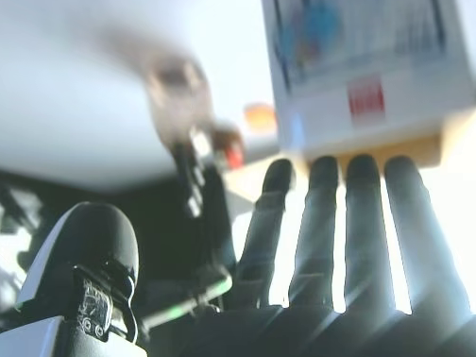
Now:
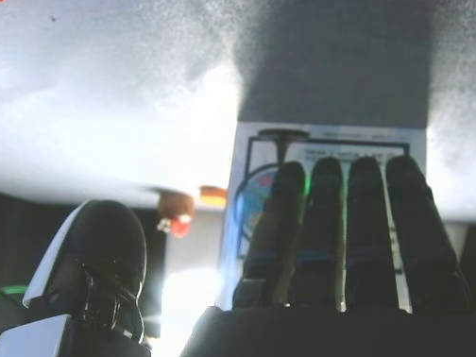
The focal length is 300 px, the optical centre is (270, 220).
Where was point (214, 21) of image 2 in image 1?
out of view
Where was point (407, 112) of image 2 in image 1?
out of view
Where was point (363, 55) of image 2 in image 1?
out of view
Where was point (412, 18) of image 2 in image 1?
out of view
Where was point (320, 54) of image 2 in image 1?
out of view
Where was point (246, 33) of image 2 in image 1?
out of view
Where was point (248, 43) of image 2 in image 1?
out of view
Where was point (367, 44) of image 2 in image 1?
out of view
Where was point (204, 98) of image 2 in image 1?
out of view
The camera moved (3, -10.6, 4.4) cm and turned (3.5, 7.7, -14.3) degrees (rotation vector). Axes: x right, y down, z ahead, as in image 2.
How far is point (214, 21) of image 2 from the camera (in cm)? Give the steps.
Match in image 1: out of view, so can't triangulate
Estimated depth: about 13.4 cm
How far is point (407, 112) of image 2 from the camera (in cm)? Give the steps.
Match in image 1: out of view, so can't triangulate
Estimated depth: about 19.6 cm
